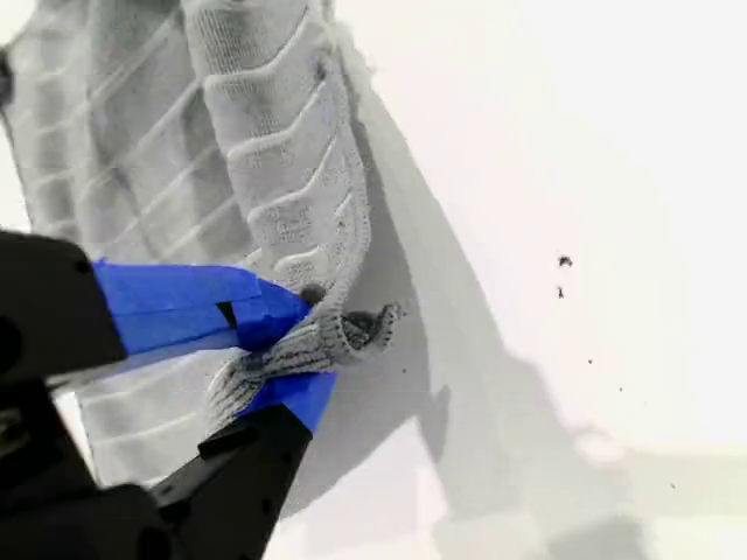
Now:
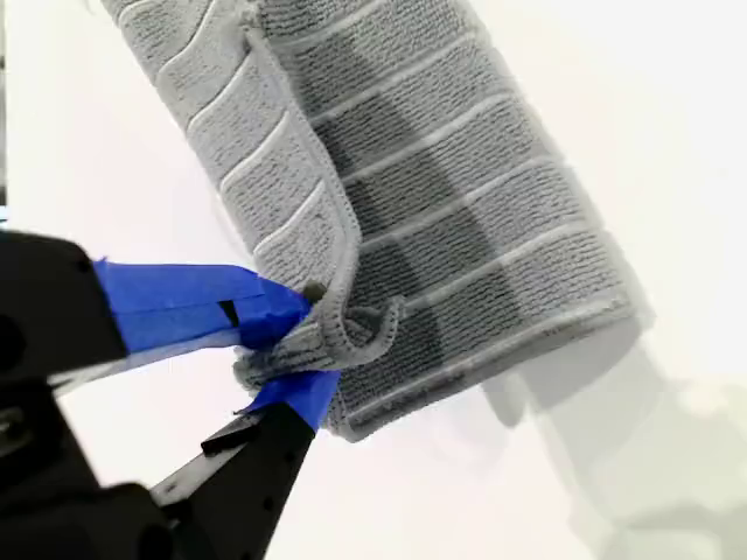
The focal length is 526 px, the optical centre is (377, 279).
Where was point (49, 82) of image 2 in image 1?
out of view
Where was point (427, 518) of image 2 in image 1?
out of view
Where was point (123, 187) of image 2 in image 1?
out of view
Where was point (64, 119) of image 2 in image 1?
out of view
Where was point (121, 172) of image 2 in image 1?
out of view
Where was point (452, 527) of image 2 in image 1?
out of view
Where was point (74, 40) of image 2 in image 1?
out of view
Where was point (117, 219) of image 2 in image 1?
out of view
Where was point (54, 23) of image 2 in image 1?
out of view
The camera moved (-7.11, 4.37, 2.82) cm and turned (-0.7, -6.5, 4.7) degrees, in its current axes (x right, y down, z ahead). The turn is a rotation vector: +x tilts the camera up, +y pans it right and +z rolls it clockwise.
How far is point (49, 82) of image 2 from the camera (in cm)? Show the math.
Same point in image 1: out of view, so can't triangulate
Depth ≈ 45.7 cm
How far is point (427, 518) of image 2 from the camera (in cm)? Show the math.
Same point in image 1: out of view, so can't triangulate
Depth ≈ 22.3 cm
